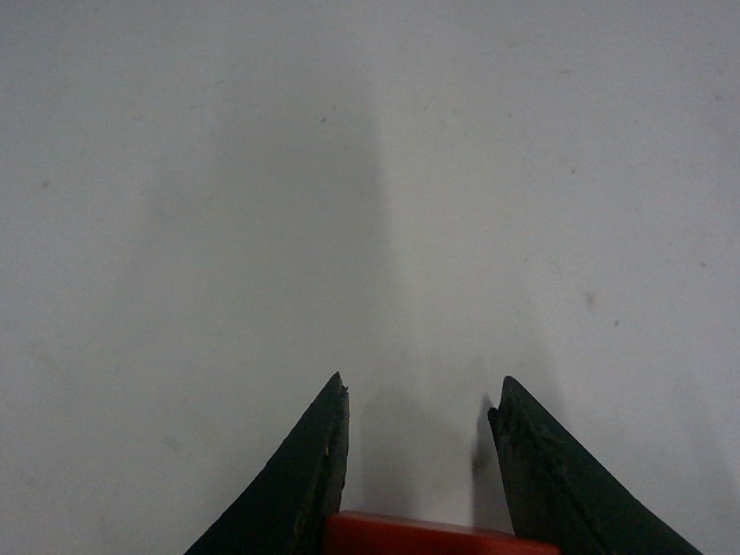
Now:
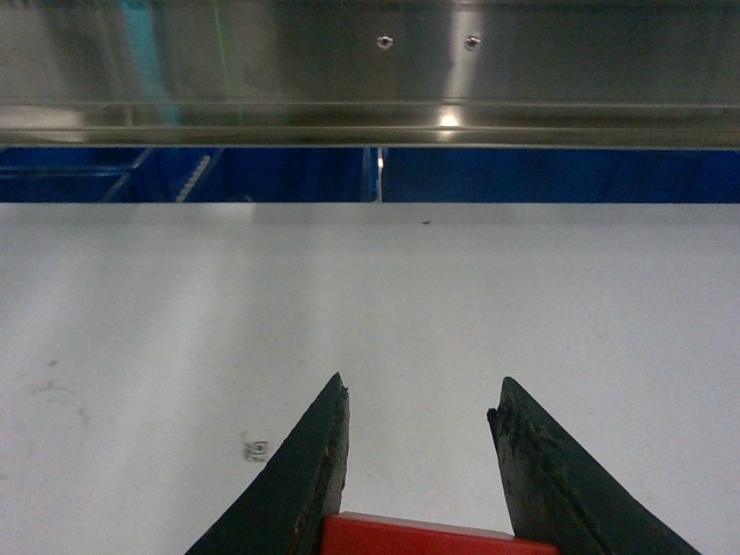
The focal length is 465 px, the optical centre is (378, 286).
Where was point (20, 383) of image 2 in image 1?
out of view
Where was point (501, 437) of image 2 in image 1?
on the gripper
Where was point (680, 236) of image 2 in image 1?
out of view
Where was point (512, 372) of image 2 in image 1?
[512, 194]
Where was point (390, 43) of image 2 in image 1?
out of view
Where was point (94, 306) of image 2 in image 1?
out of view
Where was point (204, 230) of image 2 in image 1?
out of view
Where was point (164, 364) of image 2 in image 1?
out of view
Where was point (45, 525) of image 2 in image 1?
out of view
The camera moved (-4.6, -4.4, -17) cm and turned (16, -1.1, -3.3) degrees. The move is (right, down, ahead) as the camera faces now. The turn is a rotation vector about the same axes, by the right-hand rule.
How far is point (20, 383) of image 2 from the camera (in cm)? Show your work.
In image 1: out of view, so can't triangulate
Depth by eye ≈ 30.5 cm
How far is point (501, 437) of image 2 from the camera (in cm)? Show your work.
In image 1: it moves with the camera, so can't triangulate
Depth by eye ≈ 9.4 cm
